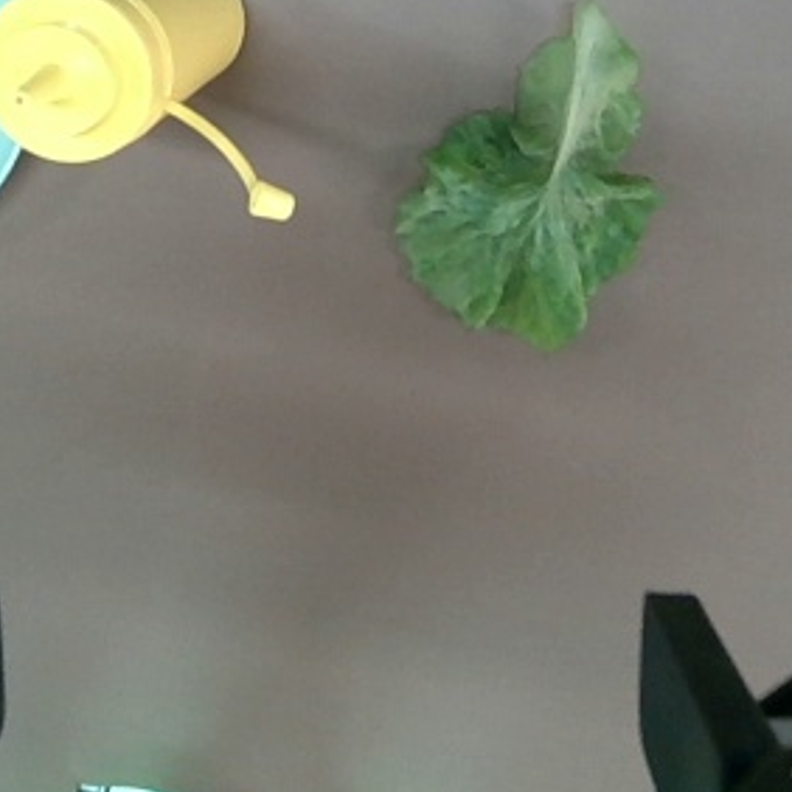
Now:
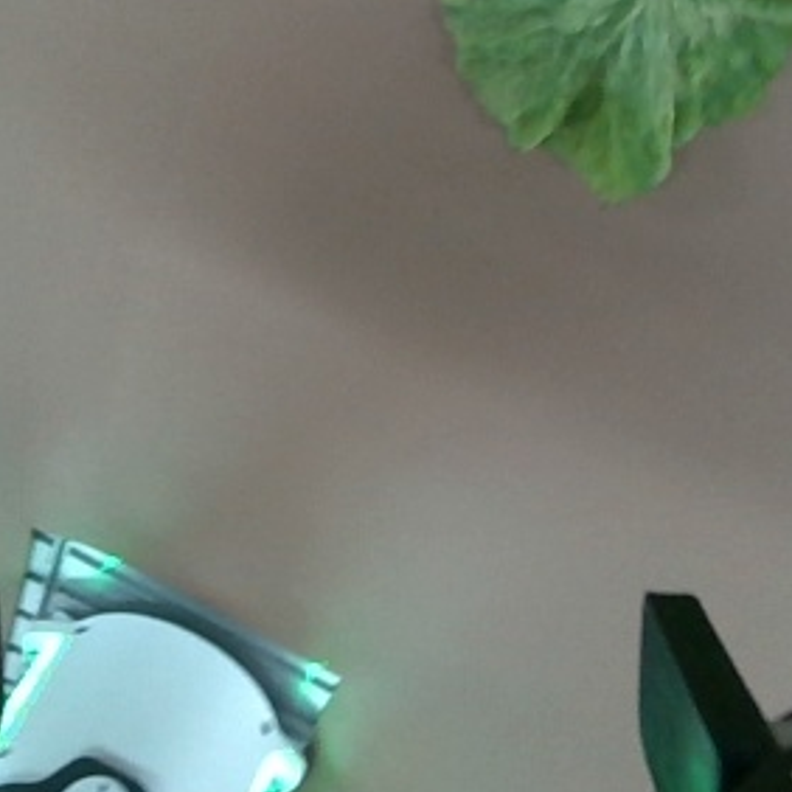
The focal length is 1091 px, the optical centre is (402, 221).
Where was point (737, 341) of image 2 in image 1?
[659, 438]
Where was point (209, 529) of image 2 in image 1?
[251, 734]
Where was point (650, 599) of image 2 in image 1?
on the gripper
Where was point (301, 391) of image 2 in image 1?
[322, 576]
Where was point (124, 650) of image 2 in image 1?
out of view
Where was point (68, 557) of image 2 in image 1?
out of view
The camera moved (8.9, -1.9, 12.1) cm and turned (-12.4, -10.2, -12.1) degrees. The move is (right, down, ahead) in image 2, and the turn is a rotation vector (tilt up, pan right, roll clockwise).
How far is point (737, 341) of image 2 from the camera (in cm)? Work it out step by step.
Same point in image 1: (659, 438)
Lens distortion: small
With the camera's turn undone = (659, 438) rotated by (12.4, 10.2, 12.1) degrees = (836, 277)
Disparity in x = 836 - 737 = 99 px
Pixels from centre = 836 - 402 = 434 px
Depth = (focal length × move right - pixels from centre × move ahead) / disparity = (1091 × 8.9 - 434 × 12.1) / 99 = (9709.9 - 5251.4) / 99 = 4458.5 / 99 = 45.0 cm
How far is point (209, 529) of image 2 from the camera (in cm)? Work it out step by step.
Same point in image 1: (251, 734)
Lens distortion: small
With the camera's turn undone = (251, 734) rotated by (12.4, 10.2, 12.1) degrees = (378, 445)
Disparity in x = 378 - 209 = 169 px
Pixels from centre = 378 - 402 = -24 px
Depth = (focal length × move right - pixels from centre × move ahead) / disparity = (1091 × 8.9 - (-24) × 12.1) / 169 = (9709.9 - (-290.4)) / 169 = 10000.3 / 169 = 59.2 cm
